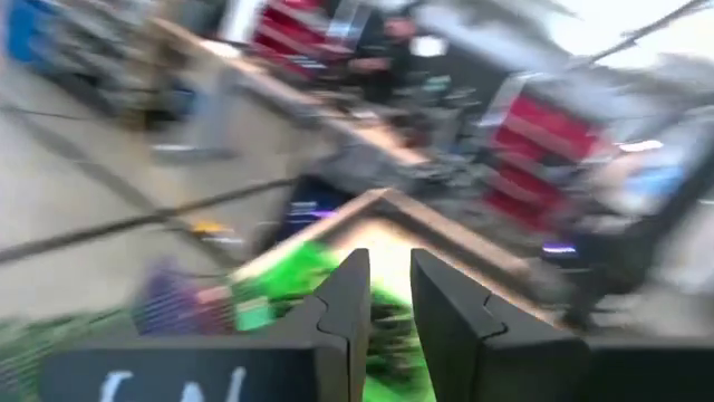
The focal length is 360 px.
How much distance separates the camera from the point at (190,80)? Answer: 299.9 cm
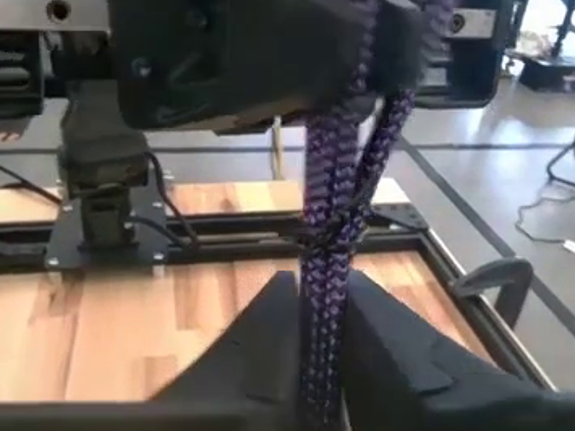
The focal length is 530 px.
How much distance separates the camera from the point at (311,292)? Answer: 9.4 cm
